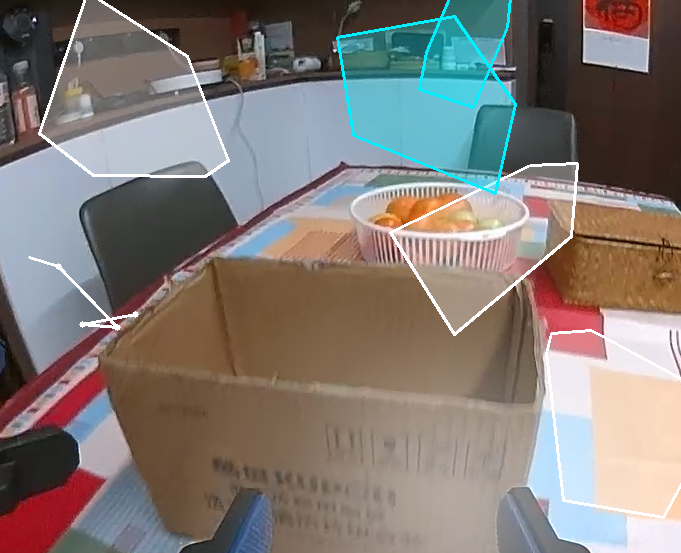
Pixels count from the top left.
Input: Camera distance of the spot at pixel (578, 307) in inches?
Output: 22.1 in
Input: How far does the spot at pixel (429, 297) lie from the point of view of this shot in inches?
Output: 13.2 in
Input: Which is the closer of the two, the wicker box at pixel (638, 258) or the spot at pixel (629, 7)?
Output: the wicker box at pixel (638, 258)
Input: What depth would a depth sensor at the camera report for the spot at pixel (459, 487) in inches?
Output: 8.3 in
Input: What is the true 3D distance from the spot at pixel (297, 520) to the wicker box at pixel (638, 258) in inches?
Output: 19.6 in
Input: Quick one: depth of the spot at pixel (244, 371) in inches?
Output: 16.1 in
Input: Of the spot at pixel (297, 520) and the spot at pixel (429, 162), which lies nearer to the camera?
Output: the spot at pixel (297, 520)
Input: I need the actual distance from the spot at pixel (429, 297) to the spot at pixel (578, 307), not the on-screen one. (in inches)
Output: 12.7 in
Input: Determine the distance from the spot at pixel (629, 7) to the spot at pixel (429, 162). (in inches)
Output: 51.2 in
